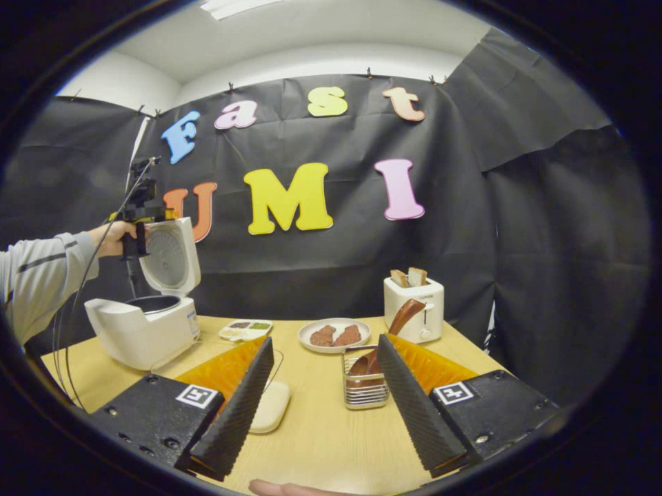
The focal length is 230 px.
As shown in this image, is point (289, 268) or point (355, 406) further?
point (289, 268)

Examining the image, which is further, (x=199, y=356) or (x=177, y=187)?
(x=177, y=187)

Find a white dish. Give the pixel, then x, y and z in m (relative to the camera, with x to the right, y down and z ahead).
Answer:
[269, 415], at (-0.090, 0.297, 0.241)

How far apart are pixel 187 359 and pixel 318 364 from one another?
33.4 centimetres

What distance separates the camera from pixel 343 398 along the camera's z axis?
30.8cm

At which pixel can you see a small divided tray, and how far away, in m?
(245, 329), 0.612 m

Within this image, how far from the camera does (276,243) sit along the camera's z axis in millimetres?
861

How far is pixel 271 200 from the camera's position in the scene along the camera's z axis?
34.16 inches

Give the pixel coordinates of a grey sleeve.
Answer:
[37, 272]

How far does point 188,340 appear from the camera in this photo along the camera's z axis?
1.448ft

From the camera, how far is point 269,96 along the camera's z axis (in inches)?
34.00

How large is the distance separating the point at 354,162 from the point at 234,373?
0.93 meters

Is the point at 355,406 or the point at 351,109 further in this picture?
the point at 351,109

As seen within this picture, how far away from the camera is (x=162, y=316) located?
0.37 meters

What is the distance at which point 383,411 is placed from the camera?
0.26 meters

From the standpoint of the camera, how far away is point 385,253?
846mm

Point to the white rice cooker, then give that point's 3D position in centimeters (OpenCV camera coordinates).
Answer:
(143, 331), at (-38.2, 19.4, 29.8)

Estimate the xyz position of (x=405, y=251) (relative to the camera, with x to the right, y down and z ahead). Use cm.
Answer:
(29.4, 1.3, 84.2)

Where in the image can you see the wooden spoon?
(391,331)

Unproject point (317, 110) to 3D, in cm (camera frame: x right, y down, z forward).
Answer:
(-5.3, -76.3, 88.7)

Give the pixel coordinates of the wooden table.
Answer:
[316,441]

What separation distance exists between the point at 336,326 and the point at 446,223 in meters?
0.64

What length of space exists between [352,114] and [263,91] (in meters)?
0.50
